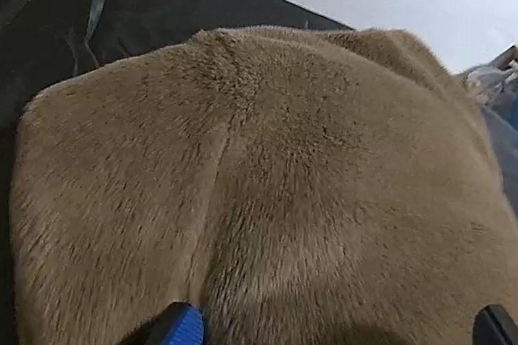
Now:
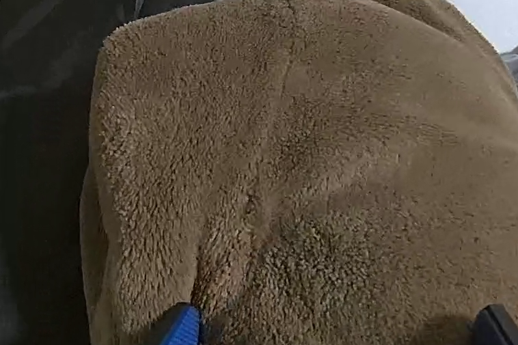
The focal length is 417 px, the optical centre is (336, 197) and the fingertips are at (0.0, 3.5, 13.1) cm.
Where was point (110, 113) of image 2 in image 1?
[28, 200]
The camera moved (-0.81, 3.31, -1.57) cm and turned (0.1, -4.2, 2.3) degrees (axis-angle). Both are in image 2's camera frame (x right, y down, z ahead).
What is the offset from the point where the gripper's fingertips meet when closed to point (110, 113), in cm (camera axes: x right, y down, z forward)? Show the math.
Same point in image 1: (28, 200)
Lens distortion: too large to triangulate
Depth ~ 11.5 cm
Right of the camera ~ -7.1 cm
Down from the camera ~ -2.6 cm
From the fingertips = (right, down, depth) - fingertips = (-7.1, -2.6, 11.5) - (0.0, 3.5, 13.1) = (-7.1, -6.1, -1.6) cm
Is that point where the fingertips would close? no
